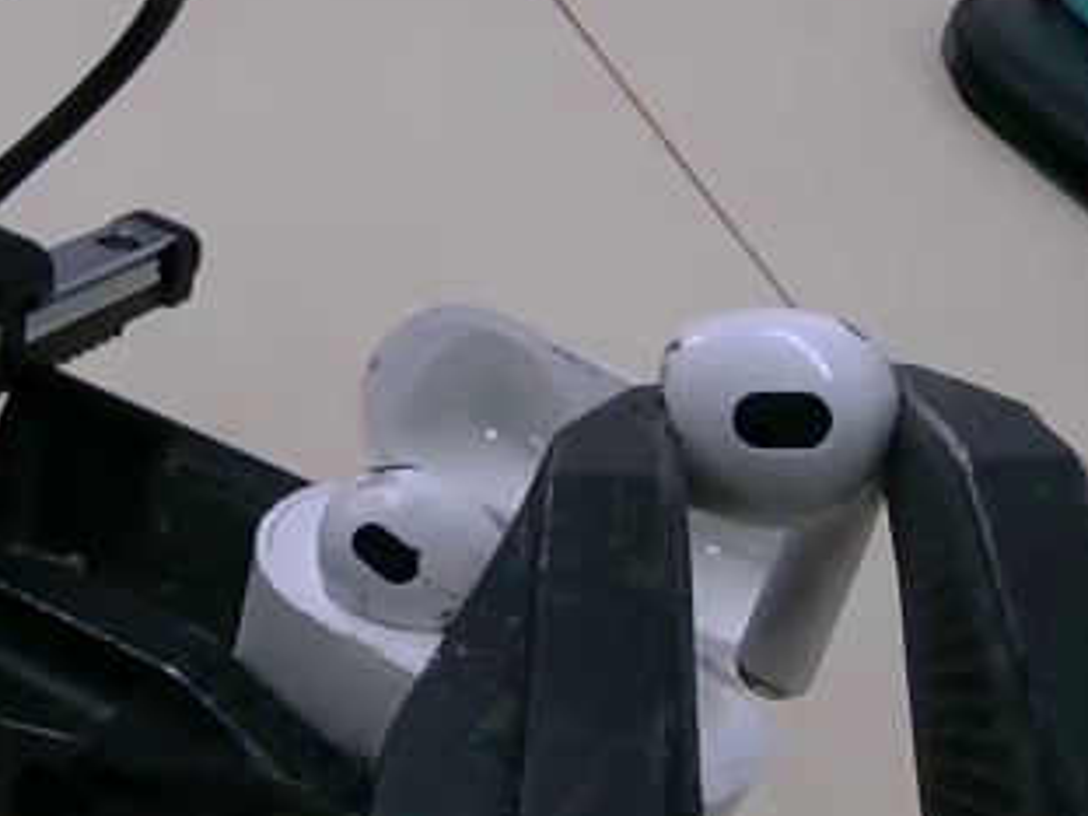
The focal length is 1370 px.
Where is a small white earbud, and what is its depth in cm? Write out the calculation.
Pixel: (404, 541)
Endpoints: (356, 611), (443, 480)
Apparent size = sqrt((443 - 356)^2 + (611 - 480)^2) = 157 px
Physical size ≈ 1.4 cm
Distance from the camera = focal length * physical size / apparent size = 1370 * 1.4 / 157 = 12.2 cm
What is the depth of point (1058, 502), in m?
0.077
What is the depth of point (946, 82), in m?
0.673
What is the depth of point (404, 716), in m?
0.067
